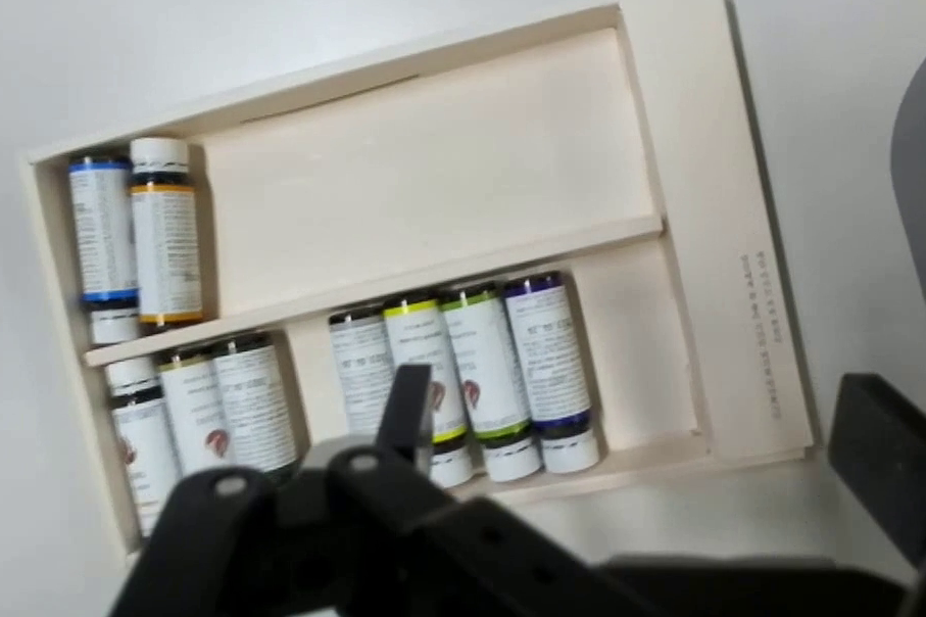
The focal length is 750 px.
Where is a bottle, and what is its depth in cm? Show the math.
Pixel: (163, 208)
Edge pixels: (158, 138), (173, 327)
Size in pixels = √((173 − 158)² + (327 − 138)²) = 190 px
Real size ≈ 8.0 cm
Distance from the camera = focal length × real size / size in pixels = 750 × 8.0 / 190 = 31.6 cm
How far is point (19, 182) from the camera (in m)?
0.346
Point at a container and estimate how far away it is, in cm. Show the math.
Pixel: (473, 309)
Edge pixels: (468, 287), (515, 479)
Size in pixels = √((515 − 468)² + (479 − 287)²) = 198 px
Real size ≈ 8.0 cm
Distance from the camera = focal length × real size / size in pixels = 750 × 8.0 / 198 = 30.3 cm
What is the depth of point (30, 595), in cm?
36.1
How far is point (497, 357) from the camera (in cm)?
29.8
